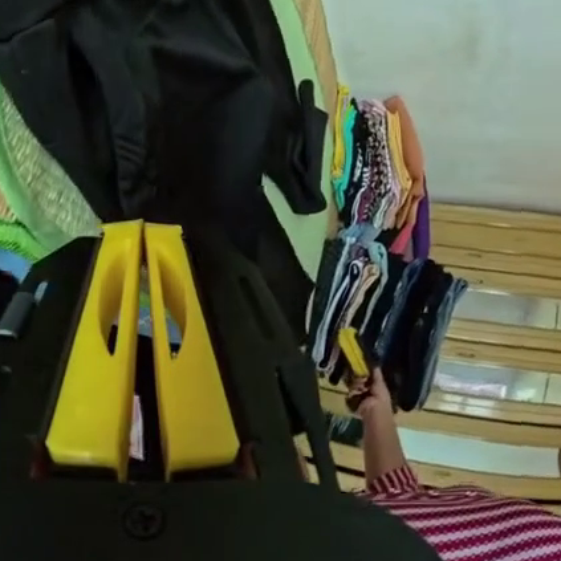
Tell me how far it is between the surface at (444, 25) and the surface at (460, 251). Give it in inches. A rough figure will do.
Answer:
44 inches
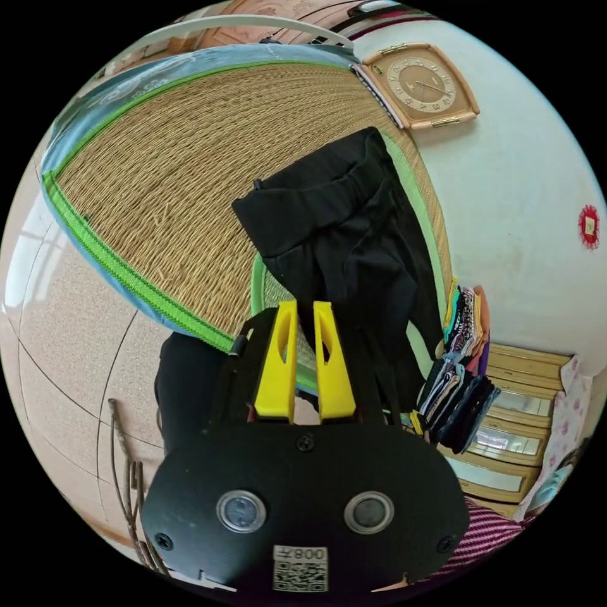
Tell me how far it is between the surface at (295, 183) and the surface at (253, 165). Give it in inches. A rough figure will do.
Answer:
2 inches
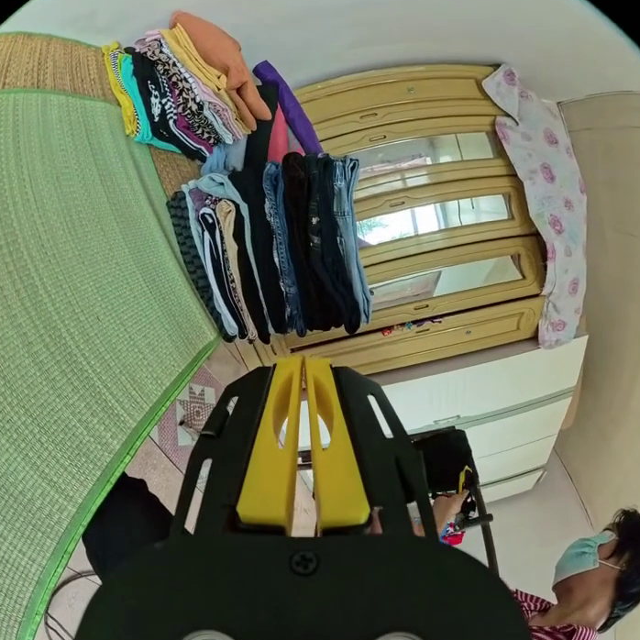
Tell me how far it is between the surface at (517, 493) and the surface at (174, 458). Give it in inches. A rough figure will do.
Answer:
146 inches
